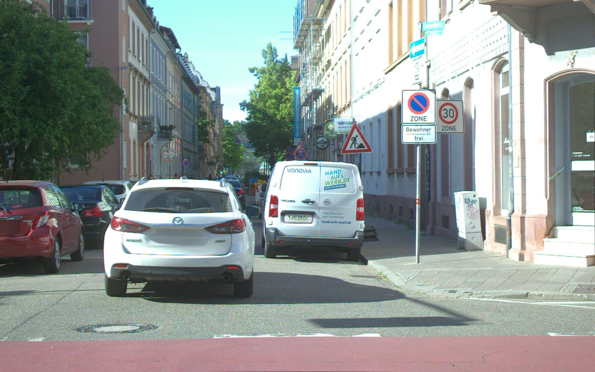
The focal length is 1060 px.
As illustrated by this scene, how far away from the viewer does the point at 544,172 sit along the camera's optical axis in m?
17.4

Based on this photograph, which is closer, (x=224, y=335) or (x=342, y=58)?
(x=224, y=335)

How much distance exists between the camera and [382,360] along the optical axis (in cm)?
821

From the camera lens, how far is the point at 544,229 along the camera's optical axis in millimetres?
17246

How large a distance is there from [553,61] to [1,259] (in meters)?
9.48

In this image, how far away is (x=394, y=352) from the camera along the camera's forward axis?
8592mm

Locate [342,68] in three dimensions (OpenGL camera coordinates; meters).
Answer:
(2.60, 6.26, -58.72)

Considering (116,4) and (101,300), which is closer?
(101,300)

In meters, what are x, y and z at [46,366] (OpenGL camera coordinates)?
(-1.89, -1.39, -8.05)

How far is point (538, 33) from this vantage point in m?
17.2

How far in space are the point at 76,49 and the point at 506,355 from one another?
79.0 ft

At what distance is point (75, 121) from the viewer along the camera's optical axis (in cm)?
3017

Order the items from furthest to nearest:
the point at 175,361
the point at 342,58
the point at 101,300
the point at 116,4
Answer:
the point at 342,58 > the point at 116,4 > the point at 101,300 > the point at 175,361

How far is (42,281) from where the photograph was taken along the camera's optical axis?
51.8 feet

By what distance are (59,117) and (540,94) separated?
16184 mm

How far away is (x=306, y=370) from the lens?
785 centimetres

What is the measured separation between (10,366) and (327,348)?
100.0 inches

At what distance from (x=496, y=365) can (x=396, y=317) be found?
3.41m

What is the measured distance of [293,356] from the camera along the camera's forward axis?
8.41 m

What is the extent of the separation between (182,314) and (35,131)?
2251 centimetres

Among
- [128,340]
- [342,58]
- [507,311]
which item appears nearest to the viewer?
[128,340]

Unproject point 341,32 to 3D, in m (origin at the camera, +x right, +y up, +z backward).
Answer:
(2.62, 8.42, -60.08)

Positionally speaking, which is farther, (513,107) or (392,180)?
(392,180)
